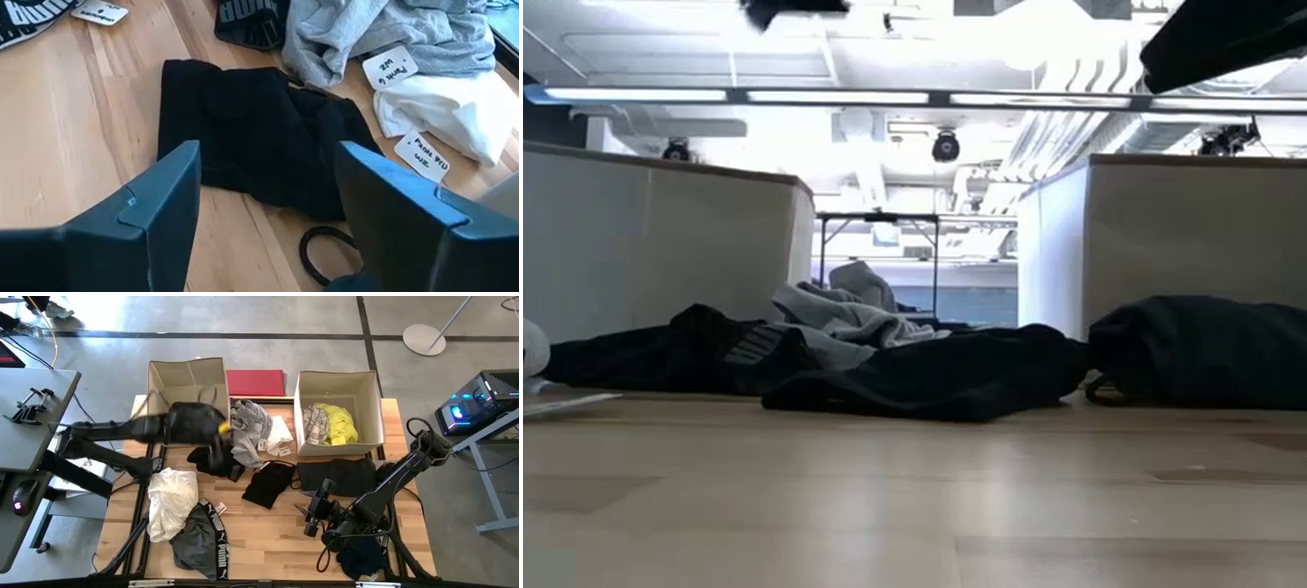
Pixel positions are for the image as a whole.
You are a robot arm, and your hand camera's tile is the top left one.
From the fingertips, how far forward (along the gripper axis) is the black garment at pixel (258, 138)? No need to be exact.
roughly 16 cm
